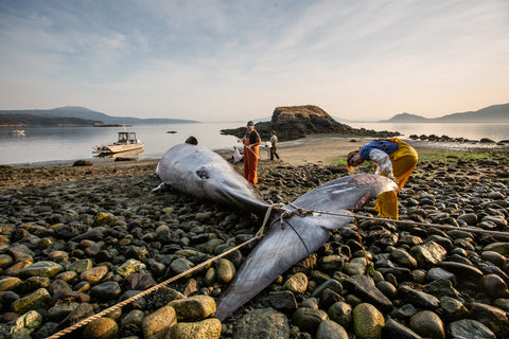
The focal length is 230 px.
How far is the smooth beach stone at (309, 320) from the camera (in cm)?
214.6
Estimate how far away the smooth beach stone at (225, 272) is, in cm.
282.3
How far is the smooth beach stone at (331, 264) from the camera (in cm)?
290.0
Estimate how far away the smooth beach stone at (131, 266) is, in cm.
287.3
